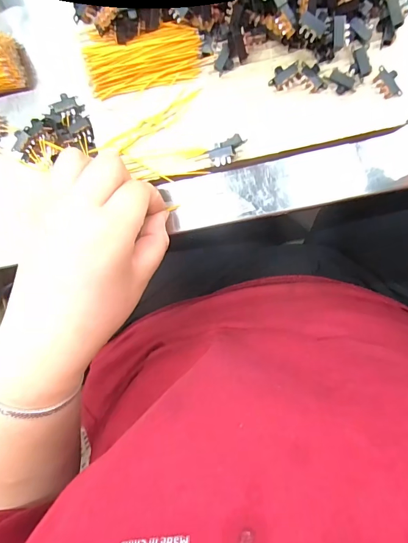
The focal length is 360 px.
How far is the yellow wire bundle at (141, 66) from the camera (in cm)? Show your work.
Endpoints: (85, 68), (201, 42)
True span ≈ 8.0 cm
Apparent span = √((201 − 85)² + (68 − 42)²) = 119 px
Distance = focal length × true span ÷ apparent span = 360 × 8.0 ÷ 119 = 24.2 cm
